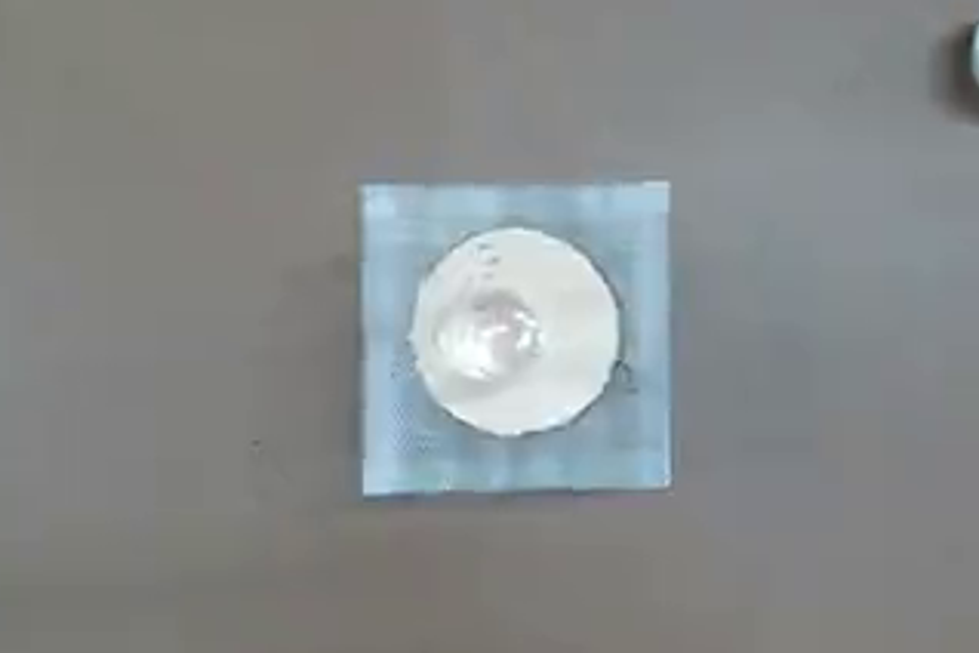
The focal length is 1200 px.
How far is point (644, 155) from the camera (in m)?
0.602
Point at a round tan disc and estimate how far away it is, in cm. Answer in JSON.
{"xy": [512, 334], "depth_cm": 48.2}
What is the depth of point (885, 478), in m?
0.613
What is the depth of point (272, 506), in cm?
62.1
